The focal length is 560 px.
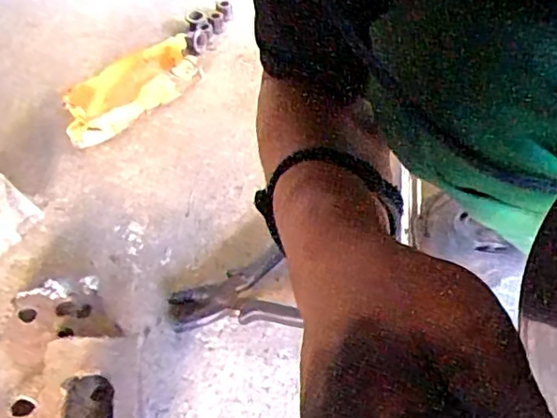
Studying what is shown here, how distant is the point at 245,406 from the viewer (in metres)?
0.47

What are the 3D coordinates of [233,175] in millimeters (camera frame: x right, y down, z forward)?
(-50, -37, 621)

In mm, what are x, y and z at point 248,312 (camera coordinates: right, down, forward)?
(-26, 92, 498)

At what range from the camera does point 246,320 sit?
0.50 metres

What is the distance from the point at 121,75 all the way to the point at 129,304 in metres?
0.32

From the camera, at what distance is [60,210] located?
0.57 metres

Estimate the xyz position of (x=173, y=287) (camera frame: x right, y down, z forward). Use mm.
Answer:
(-100, 74, 528)

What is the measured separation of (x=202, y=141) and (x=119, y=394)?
307 millimetres

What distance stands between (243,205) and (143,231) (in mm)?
105

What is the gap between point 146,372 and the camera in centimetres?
46.5

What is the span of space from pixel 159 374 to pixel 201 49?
0.45 m

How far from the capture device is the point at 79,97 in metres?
0.65

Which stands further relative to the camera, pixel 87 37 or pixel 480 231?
pixel 87 37

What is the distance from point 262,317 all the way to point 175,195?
0.572 feet

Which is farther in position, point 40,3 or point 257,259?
point 40,3

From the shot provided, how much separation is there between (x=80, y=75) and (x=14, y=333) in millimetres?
347

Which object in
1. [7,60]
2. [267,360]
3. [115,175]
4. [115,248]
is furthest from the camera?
[7,60]

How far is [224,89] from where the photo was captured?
71.0 centimetres

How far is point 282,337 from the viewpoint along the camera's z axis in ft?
1.65

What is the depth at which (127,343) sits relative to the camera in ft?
1.55

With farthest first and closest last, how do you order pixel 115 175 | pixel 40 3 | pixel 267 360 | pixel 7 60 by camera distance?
pixel 40 3 → pixel 7 60 → pixel 115 175 → pixel 267 360

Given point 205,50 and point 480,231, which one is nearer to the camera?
point 480,231

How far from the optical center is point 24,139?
2.105 feet
